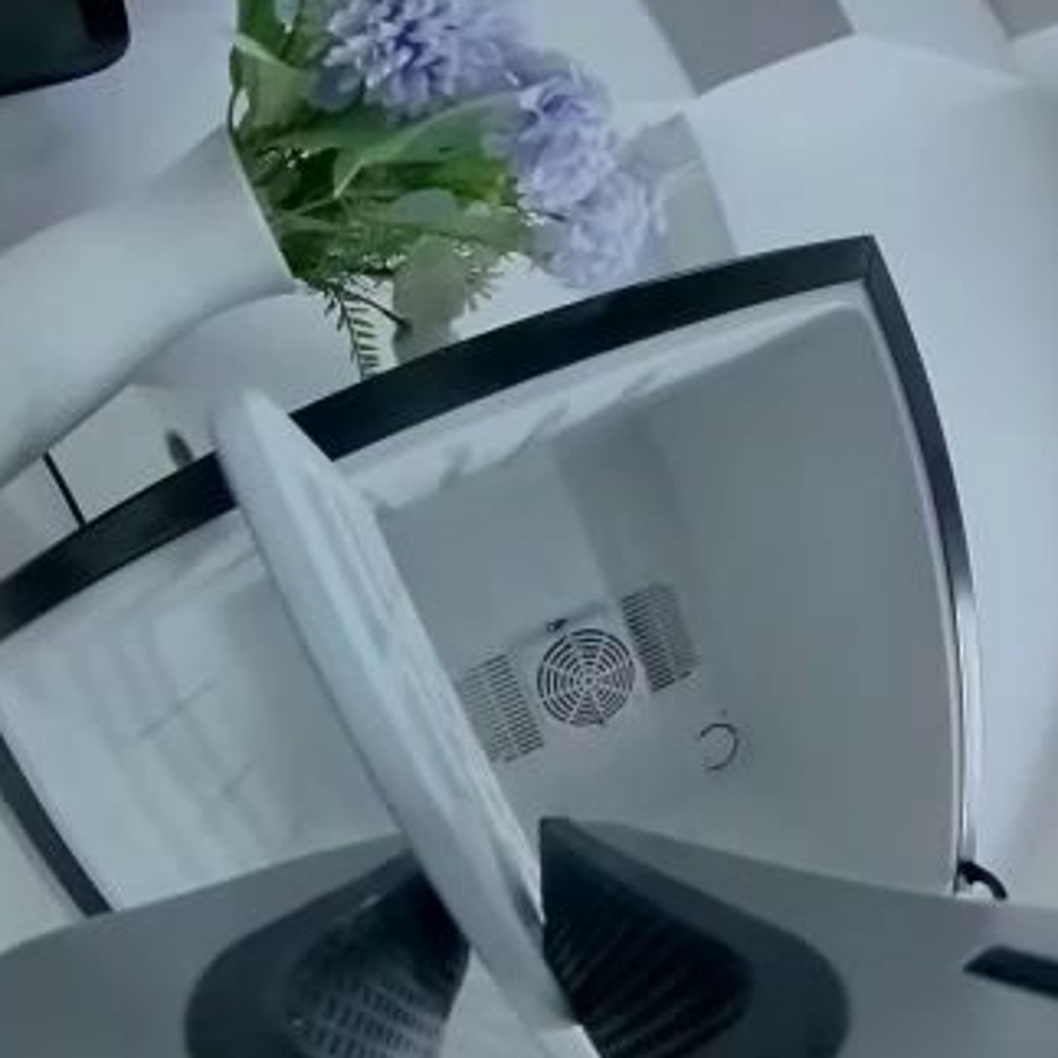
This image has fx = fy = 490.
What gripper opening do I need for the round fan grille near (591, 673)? 7.7 centimeters.
